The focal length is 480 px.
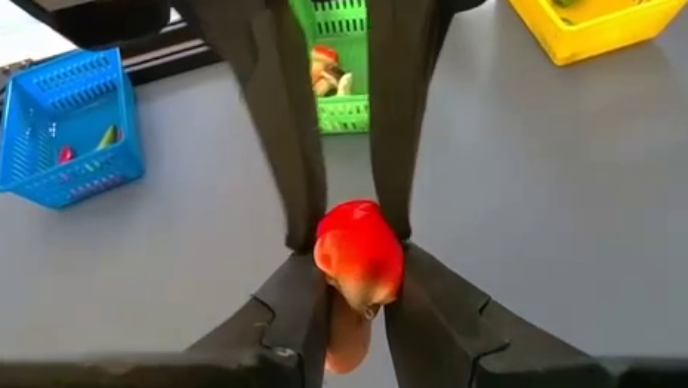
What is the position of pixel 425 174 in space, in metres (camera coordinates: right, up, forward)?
(0.062, 0.016, 0.376)

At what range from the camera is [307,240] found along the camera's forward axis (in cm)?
9.5

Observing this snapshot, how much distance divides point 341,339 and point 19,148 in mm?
430

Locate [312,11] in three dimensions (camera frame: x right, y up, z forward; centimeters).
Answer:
(-3.1, 18.1, 46.5)

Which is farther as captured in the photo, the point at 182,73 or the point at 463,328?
the point at 182,73

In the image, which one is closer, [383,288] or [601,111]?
[383,288]

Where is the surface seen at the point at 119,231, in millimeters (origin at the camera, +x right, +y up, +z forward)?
(-187, -31, 389)

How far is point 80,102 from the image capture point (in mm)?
476

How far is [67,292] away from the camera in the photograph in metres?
0.363

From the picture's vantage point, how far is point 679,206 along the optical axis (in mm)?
331

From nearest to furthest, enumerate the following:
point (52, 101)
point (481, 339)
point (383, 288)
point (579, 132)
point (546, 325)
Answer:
point (481, 339) < point (383, 288) < point (546, 325) < point (579, 132) < point (52, 101)

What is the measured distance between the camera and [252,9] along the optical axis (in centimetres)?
9.6

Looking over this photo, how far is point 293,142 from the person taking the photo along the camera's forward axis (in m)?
0.094

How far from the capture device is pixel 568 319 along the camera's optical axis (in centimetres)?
30.1

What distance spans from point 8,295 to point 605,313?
1.419ft

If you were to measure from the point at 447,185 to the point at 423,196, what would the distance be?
20 mm

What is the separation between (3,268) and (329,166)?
0.937ft

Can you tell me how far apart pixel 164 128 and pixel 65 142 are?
0.344ft

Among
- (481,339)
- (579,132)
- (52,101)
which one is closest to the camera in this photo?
(481,339)

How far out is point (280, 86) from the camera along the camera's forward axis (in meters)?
0.095

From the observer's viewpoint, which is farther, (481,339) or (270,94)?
(270,94)

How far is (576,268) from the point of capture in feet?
1.041

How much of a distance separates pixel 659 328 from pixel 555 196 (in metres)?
0.101
